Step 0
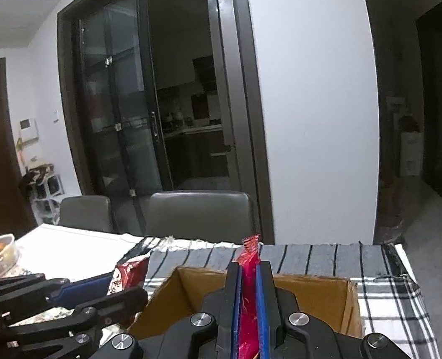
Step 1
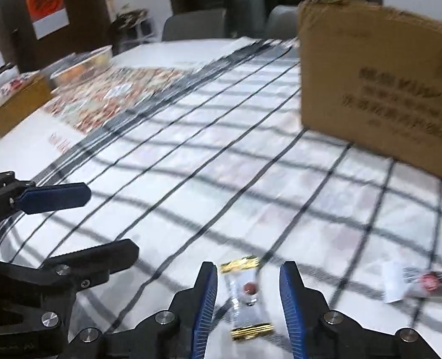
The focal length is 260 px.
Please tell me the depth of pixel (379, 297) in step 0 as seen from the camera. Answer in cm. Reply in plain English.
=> Somewhere near 37.5 cm.
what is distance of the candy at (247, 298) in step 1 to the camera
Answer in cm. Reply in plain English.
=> About 15.3 cm.
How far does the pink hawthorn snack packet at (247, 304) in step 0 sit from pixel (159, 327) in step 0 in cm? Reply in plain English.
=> They're about 22.9 cm apart.
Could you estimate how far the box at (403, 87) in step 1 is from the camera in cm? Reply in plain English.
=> I'd estimate 17.9 cm.
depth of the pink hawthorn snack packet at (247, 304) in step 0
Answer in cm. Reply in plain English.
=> The depth is 11.2 cm.
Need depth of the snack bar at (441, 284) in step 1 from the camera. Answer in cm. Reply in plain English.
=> Roughly 11.5 cm.
